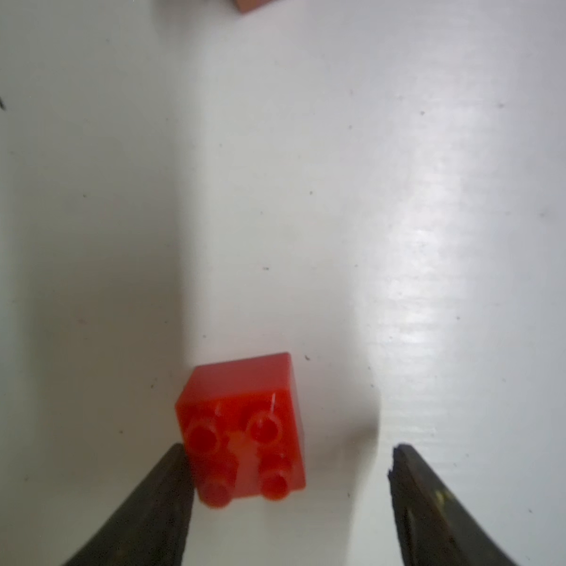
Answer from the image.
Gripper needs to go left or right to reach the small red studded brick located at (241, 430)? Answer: The answer is left.
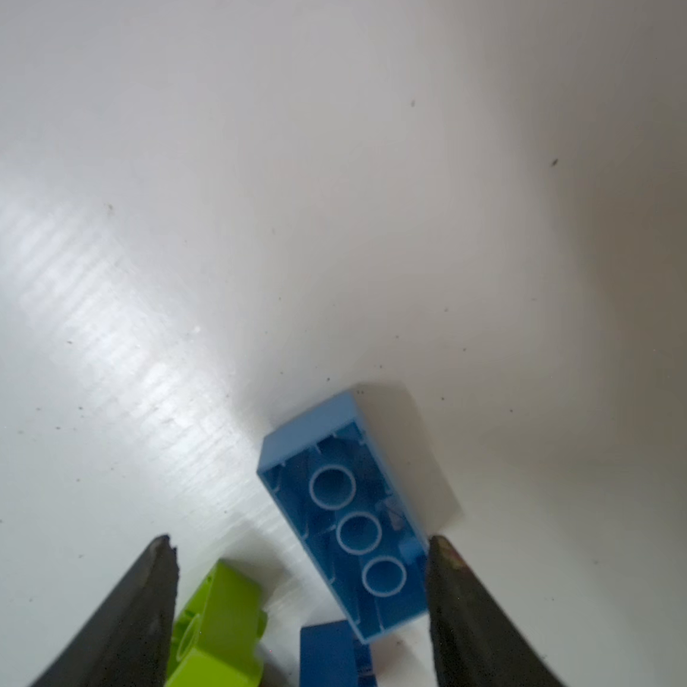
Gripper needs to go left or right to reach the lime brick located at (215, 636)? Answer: The answer is left.
